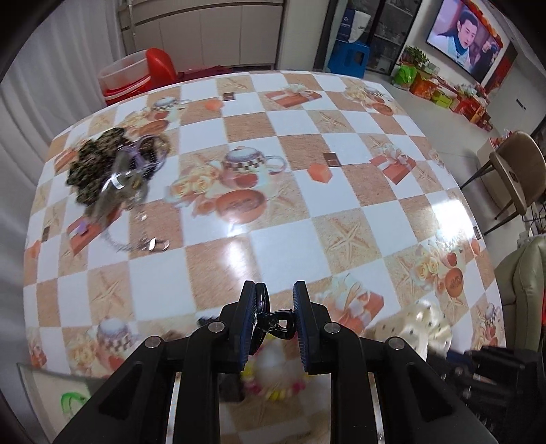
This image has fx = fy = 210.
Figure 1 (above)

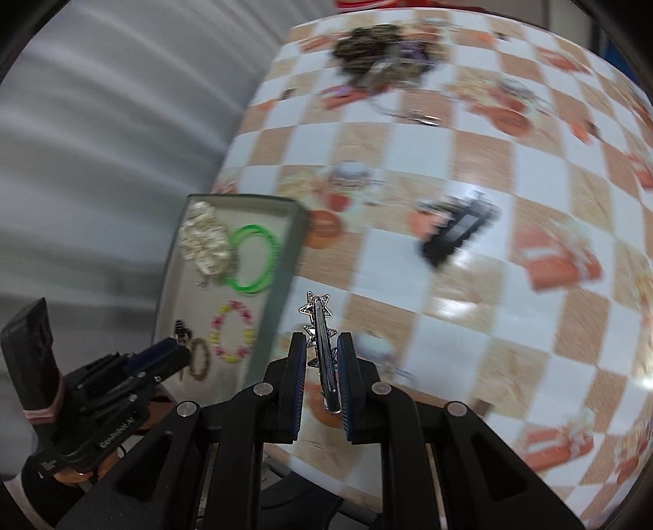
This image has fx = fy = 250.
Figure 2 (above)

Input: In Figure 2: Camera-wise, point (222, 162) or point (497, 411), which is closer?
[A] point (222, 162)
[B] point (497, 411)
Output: B
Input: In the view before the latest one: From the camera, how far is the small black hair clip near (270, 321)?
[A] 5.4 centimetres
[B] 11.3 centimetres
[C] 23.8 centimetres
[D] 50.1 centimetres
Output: B
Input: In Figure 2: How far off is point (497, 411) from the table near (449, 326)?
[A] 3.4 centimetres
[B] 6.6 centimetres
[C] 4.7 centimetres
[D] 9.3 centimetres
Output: D
